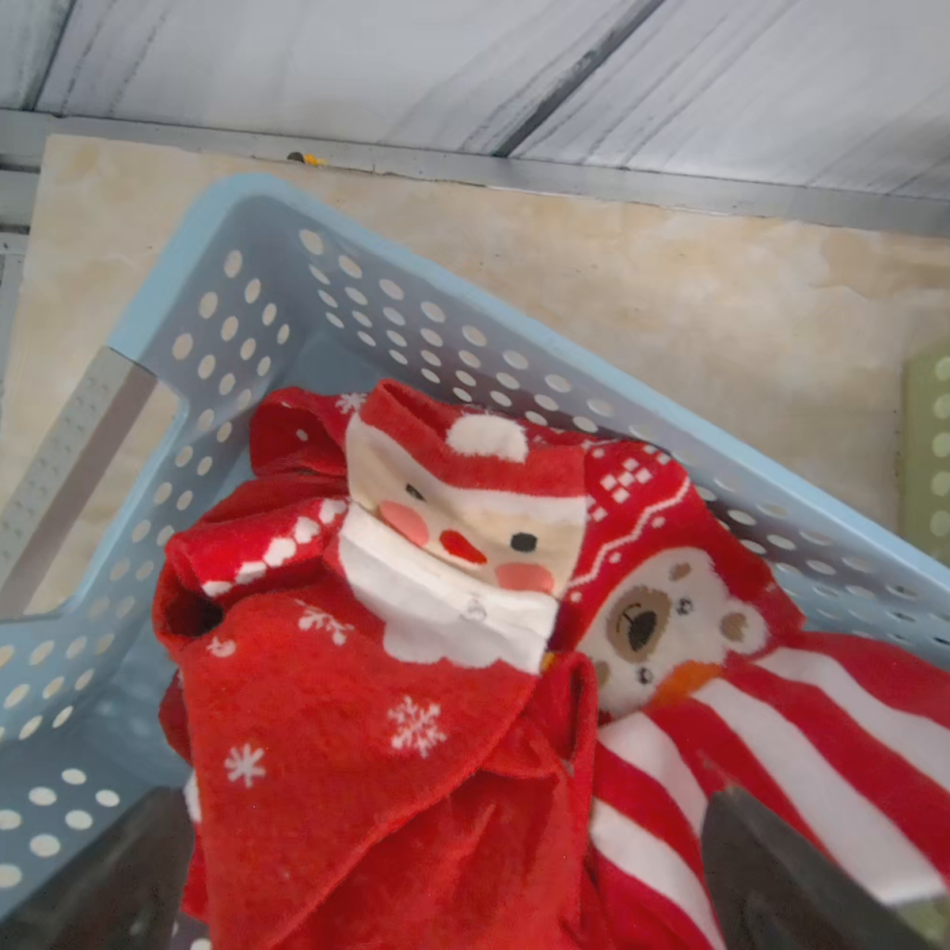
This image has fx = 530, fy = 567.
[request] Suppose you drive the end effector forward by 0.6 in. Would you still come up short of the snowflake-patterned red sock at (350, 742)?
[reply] Yes.
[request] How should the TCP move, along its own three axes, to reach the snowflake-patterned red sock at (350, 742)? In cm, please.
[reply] Left by 2.1 cm; down by 2.6 cm; forward by 3.4 cm.
